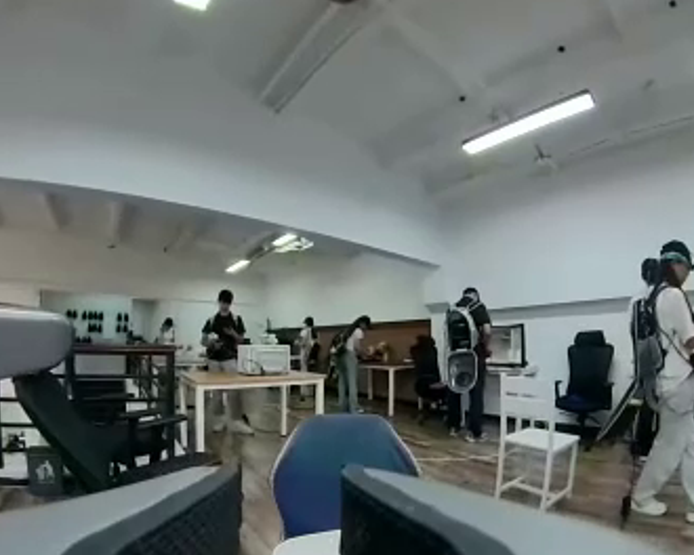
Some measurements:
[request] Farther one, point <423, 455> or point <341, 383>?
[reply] point <341, 383>
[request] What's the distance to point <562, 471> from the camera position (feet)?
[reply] 6.6
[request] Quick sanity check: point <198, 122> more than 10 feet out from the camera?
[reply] no
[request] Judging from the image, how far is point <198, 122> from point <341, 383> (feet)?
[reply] 12.7
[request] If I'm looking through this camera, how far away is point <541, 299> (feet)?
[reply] 11.5
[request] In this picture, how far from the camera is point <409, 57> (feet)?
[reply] 8.2
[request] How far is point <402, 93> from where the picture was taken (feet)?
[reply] 9.6
